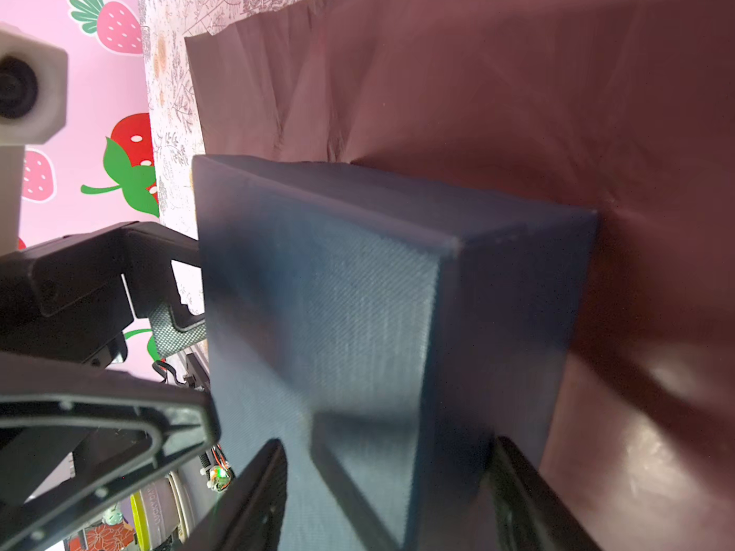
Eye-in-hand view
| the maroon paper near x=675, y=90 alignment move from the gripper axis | right 7.3 centimeters; up 8.3 centimeters |
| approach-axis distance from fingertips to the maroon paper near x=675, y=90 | 3.4 centimeters |
